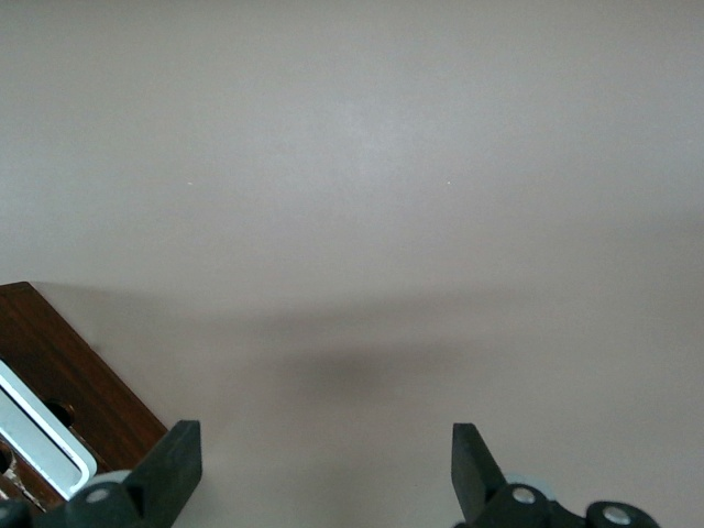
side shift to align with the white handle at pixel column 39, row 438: 31 cm to the left.
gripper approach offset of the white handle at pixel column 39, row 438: 25 cm.
